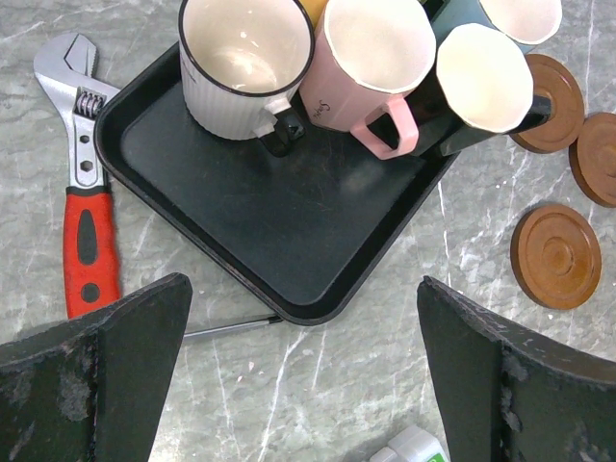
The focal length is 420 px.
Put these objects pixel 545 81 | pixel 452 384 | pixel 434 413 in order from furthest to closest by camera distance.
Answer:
1. pixel 545 81
2. pixel 434 413
3. pixel 452 384

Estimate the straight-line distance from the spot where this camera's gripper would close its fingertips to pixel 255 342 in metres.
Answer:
0.209

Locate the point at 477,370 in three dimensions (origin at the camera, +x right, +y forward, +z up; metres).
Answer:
(0.038, 0.092, -0.031)

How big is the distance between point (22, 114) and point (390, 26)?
0.925 ft

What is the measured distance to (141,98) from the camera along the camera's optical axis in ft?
1.082

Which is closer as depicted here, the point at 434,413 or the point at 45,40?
the point at 45,40

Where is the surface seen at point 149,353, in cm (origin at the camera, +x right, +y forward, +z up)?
(-4.4, 11.5, -3.4)

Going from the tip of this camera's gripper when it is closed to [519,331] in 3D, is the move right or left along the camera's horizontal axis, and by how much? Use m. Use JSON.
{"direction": "right", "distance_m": 0.050}

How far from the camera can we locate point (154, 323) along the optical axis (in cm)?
11.8

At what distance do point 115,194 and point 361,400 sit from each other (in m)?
0.265

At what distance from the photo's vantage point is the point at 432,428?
370 mm

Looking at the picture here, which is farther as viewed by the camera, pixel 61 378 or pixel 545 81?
pixel 545 81

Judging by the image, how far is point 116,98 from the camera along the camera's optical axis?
31.4cm

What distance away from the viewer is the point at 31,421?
6.9 cm

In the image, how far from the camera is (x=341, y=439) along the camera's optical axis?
0.348 metres

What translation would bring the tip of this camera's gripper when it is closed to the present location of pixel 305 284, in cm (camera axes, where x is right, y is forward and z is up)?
(0.0, 20.6, -2.7)

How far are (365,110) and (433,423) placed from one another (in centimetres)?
28.2

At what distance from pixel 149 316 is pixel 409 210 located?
291mm

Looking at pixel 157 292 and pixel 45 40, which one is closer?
pixel 157 292

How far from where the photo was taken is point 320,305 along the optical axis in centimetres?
35.1

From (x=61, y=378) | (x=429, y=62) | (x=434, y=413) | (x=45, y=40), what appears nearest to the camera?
(x=61, y=378)

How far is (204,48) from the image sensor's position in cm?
29.3

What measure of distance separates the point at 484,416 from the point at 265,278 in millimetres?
270

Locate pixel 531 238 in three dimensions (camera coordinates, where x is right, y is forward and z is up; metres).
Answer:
(0.228, 0.416, -0.007)

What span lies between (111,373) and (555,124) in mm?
495

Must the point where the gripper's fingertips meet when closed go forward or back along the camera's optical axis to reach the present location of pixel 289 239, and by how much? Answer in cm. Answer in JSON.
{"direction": "forward", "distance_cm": 20.8}

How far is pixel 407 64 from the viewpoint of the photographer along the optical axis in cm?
29.0
